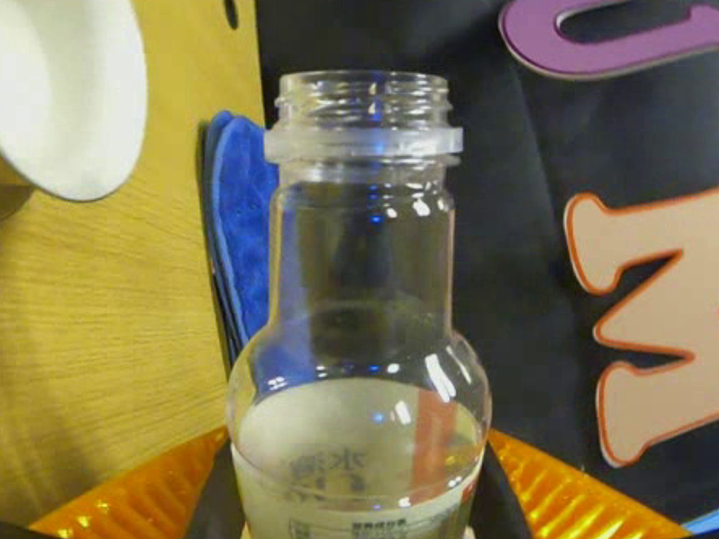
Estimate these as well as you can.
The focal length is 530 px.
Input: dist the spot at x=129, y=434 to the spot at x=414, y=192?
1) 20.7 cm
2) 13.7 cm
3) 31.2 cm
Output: 1
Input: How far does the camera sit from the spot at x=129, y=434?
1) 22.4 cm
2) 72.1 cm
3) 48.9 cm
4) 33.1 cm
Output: 1
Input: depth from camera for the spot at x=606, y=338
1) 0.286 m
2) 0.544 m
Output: 2
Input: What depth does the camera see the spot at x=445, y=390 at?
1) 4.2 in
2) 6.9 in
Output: 1
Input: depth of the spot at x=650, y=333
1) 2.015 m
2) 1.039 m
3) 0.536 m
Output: 3
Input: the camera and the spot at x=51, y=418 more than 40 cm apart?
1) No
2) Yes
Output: 1
